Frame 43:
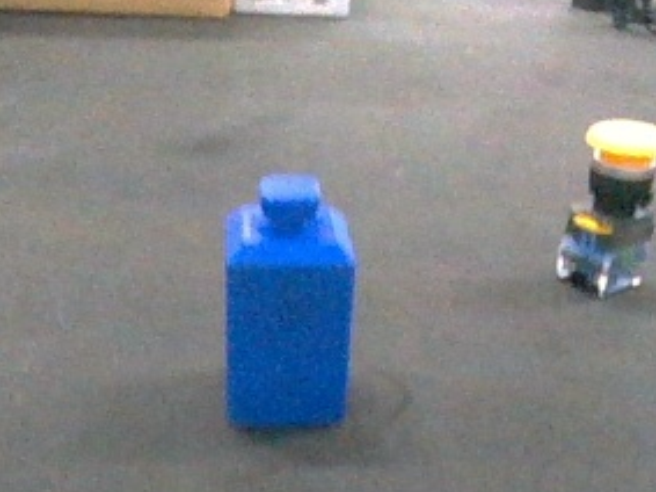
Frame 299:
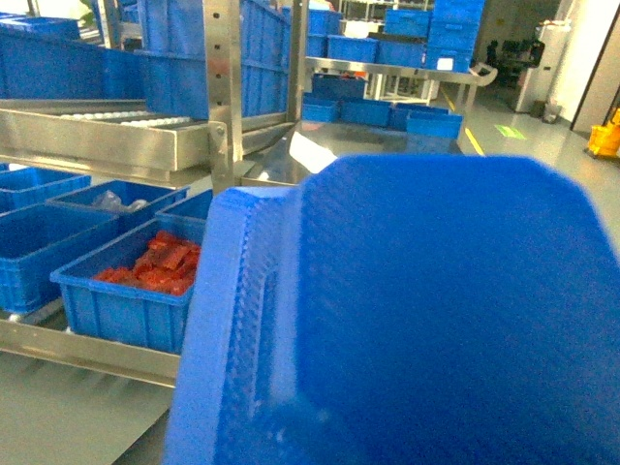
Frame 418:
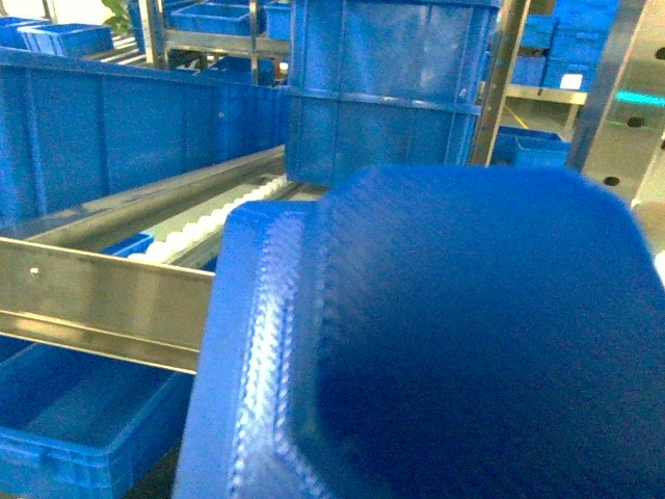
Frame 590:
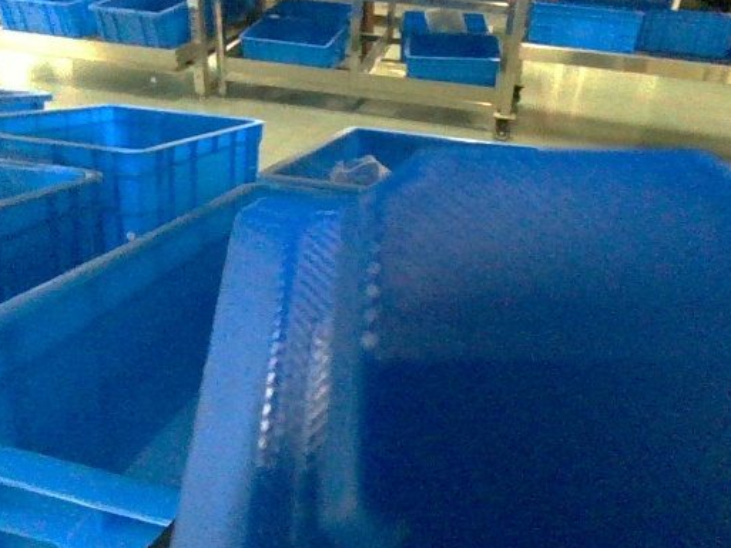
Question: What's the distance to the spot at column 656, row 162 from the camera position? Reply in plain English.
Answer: It's 2.8 inches away.

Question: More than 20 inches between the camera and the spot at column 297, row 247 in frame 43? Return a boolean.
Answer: False

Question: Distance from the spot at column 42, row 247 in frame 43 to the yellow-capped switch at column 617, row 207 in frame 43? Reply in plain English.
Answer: About 11.8 inches, straight-line.

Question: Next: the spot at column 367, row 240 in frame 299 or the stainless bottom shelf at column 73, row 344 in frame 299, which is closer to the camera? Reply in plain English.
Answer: That's the spot at column 367, row 240 in frame 299.

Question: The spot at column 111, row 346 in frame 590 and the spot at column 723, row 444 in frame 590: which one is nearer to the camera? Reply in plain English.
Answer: The spot at column 723, row 444 in frame 590, I think.

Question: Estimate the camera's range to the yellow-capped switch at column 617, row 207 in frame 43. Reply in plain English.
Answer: Close to 18.5 inches.

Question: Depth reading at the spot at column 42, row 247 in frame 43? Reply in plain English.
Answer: Estimated at 20.2 inches.

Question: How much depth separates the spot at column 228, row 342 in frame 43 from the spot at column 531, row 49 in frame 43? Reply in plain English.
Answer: Roughly 28.1 inches farther from the camera.

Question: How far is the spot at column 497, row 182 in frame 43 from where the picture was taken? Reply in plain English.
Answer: The camera is 25.6 inches from the spot at column 497, row 182 in frame 43.

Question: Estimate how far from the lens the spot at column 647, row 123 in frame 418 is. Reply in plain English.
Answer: Approximately 12.8 inches.

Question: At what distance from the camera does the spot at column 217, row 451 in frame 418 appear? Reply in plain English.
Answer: Estimated at 2.4 inches.

